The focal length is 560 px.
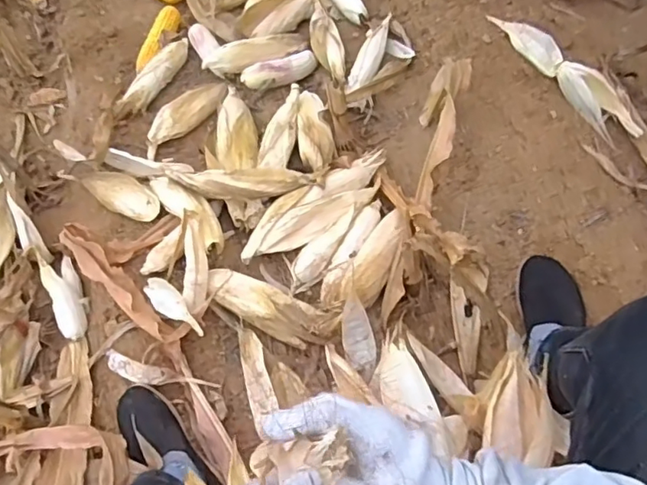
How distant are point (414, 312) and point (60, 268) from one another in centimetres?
68.9

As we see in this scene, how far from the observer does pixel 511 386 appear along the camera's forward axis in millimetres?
765

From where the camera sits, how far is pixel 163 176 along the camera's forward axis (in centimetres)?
109.1

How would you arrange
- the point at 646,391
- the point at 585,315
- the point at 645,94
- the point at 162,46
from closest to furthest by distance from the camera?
1. the point at 646,391
2. the point at 585,315
3. the point at 645,94
4. the point at 162,46

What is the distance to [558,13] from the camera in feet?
4.145

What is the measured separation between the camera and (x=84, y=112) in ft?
4.130

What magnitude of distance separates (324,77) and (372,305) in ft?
1.871

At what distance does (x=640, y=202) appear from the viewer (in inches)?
38.92

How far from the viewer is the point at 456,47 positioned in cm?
118.0

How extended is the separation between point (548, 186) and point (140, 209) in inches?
30.02

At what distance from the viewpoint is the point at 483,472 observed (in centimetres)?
42.4

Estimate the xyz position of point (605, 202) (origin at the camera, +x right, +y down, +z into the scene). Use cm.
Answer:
(47.2, -6.9, 97.4)

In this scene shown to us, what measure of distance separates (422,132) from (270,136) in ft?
1.013

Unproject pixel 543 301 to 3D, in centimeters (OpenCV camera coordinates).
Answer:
(33.9, 9.1, 89.6)

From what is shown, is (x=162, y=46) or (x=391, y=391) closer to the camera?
(x=391, y=391)

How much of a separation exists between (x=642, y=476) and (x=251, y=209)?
75.9 cm

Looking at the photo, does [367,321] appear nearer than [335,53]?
Yes

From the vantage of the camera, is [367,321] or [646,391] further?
[367,321]

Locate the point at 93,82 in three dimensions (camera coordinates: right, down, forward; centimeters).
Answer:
(-54.8, -38.0, 127.7)

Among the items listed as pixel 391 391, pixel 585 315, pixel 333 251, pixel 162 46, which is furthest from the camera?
pixel 162 46

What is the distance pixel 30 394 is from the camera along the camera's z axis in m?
0.941

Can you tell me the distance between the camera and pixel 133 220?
1.081m

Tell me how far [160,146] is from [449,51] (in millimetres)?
651
